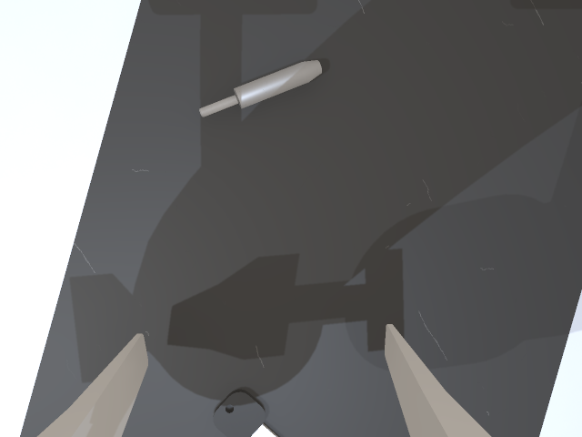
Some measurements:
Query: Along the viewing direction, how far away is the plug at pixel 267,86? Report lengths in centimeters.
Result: 17.4 centimeters
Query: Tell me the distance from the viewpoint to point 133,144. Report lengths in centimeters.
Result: 17.8 centimeters
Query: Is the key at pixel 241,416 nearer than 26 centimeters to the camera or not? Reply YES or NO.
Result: YES
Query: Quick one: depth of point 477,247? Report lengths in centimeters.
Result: 19.8 centimeters
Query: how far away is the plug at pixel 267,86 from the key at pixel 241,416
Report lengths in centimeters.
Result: 15.3 centimeters
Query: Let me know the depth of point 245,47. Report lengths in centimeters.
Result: 18.1 centimeters
